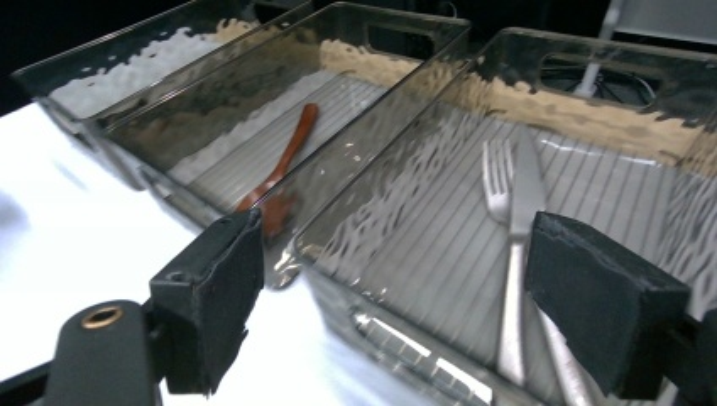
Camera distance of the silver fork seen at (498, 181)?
10.9 in
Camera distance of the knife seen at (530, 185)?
10.5 in
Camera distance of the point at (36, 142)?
15.9 in
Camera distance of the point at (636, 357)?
2.5 in
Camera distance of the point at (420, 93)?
11.1 in
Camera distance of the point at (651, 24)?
49.8 in
